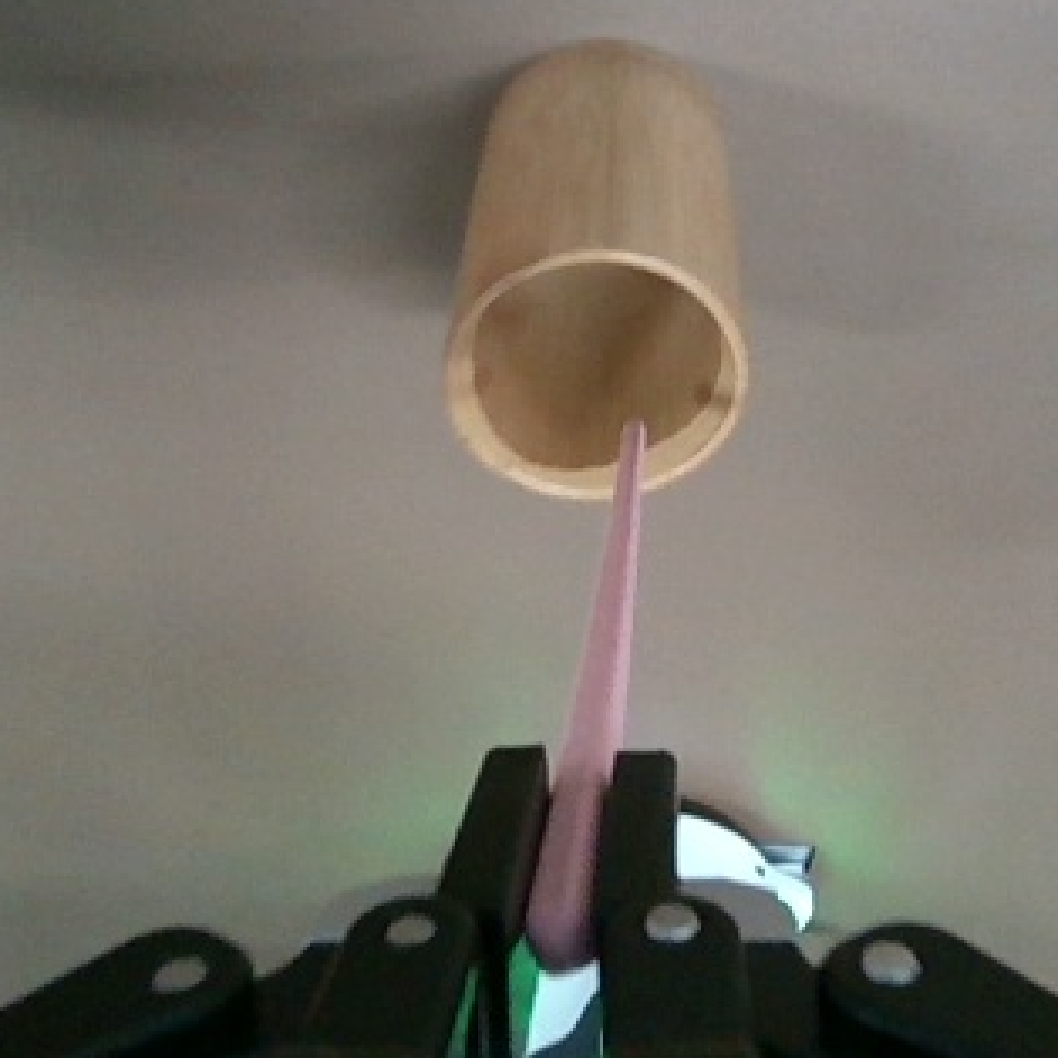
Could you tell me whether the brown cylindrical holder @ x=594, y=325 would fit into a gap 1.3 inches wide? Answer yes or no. no
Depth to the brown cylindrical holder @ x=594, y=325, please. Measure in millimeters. 410 millimeters
